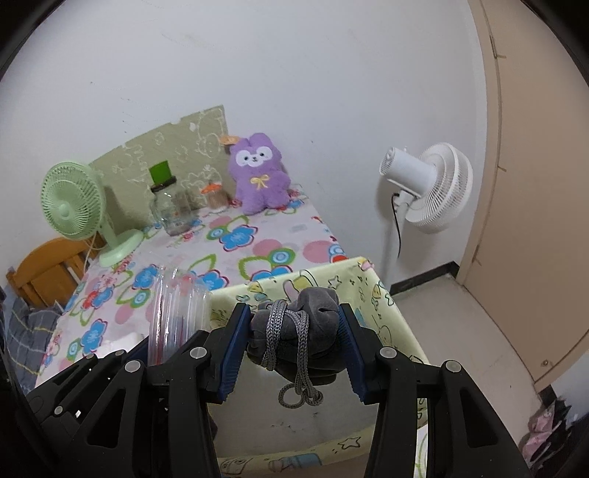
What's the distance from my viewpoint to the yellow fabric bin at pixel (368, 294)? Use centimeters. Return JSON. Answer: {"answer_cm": 18.5}
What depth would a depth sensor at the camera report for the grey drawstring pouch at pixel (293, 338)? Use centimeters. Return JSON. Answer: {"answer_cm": 10.4}
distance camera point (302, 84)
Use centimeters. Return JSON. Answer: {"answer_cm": 50.2}
